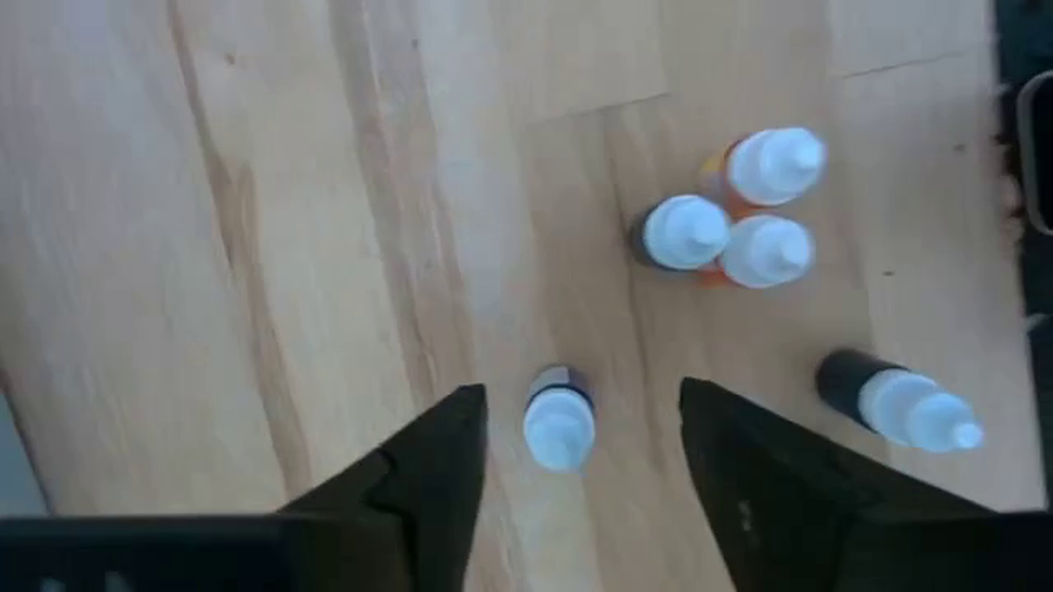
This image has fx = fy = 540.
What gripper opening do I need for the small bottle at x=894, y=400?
0.7 in

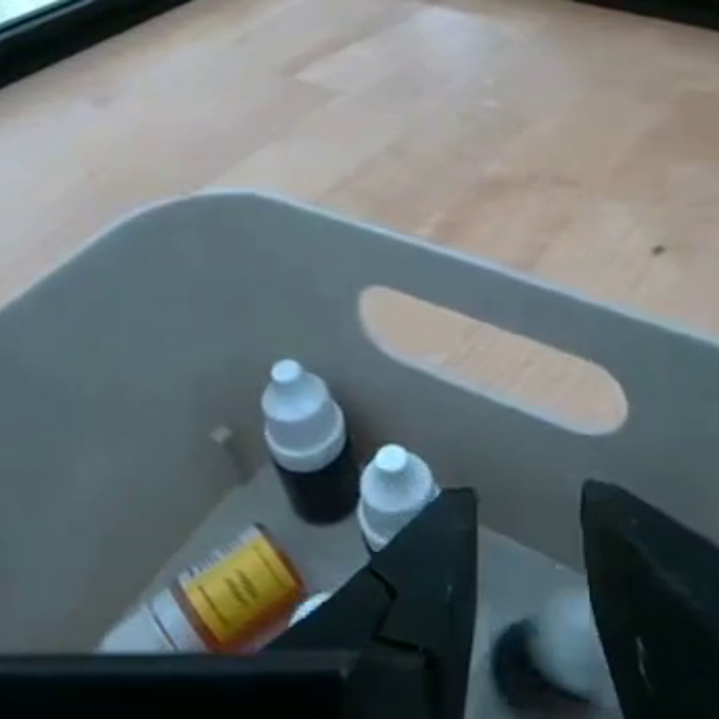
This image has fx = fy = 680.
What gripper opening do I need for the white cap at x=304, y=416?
0.6 in

